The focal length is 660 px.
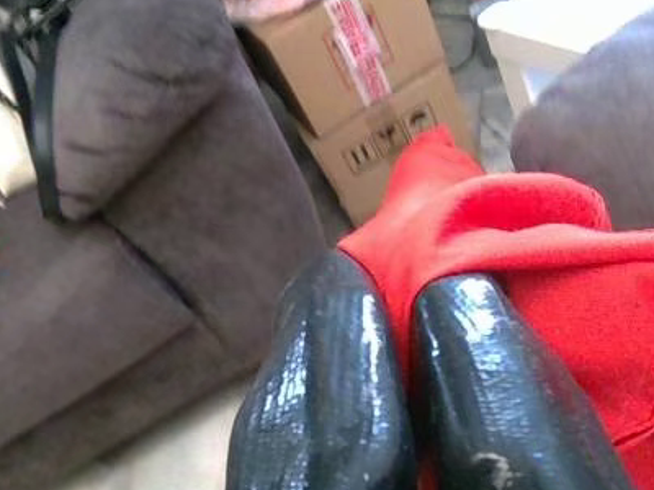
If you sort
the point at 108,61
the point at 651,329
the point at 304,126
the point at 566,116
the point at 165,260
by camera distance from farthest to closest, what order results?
the point at 304,126 → the point at 165,260 → the point at 108,61 → the point at 566,116 → the point at 651,329

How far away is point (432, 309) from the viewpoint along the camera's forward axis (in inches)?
2.87

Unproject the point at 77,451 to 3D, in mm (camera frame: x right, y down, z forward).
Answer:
(-356, 295, 917)

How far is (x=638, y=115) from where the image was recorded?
0.29 m

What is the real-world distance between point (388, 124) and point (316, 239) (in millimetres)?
232

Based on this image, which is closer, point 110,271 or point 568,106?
point 568,106

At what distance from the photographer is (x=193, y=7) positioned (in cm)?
66.6

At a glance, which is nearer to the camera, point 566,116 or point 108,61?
point 566,116

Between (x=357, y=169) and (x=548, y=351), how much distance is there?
92.5 cm

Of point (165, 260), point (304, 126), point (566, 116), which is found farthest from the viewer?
point (304, 126)

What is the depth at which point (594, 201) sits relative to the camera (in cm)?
10.6

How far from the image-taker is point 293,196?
788mm

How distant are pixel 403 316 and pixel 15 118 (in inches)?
32.40

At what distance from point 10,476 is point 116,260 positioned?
1.314 feet

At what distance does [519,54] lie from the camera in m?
0.75

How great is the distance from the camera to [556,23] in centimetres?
70.4

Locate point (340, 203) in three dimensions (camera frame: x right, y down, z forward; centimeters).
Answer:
(2.1, -6.3, 101.2)

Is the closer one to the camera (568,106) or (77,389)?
(568,106)

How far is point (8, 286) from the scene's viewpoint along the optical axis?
765mm

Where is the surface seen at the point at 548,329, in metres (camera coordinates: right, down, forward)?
(0.029, 0.011, 0.085)

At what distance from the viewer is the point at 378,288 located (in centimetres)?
7.9

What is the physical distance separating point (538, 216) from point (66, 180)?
25.82 inches

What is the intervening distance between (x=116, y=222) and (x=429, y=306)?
722 mm
